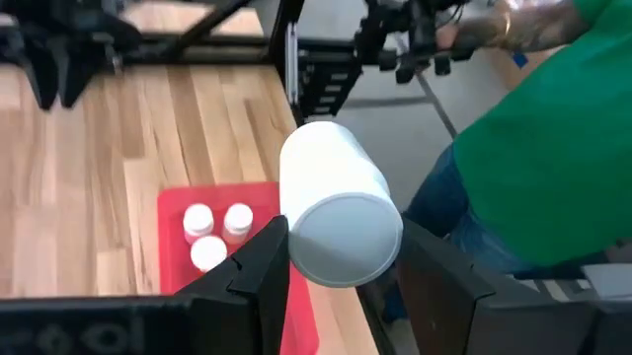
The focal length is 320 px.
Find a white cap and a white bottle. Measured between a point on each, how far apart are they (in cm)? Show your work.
White cap: pixel (209, 251), depth ~ 42.7 cm
White bottle: pixel (238, 220), depth ~ 45.9 cm
Difference across the image ~ 4.9 cm
Depth difference = 45.9 - 42.7 = 3.2 cm
Total distance = sqrt(difference across the image**2 + depth difference**2) = sqrt(4.9**2 + 3.2**2) = 5.9 cm
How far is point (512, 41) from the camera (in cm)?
69.2
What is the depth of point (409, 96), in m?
2.331
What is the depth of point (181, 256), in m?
0.476
